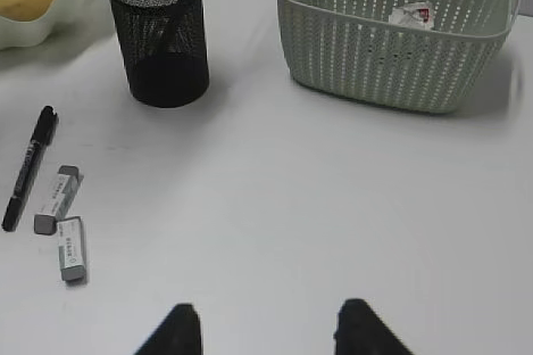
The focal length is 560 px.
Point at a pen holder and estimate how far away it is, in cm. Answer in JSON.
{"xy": [157, 11], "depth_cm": 44.6}
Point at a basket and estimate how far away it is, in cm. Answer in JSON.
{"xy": [344, 49], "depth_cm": 47.4}
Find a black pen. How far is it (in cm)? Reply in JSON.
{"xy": [41, 138], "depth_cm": 47.1}
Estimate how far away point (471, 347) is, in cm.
36.2
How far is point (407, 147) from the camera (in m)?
0.48
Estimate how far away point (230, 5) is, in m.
0.62
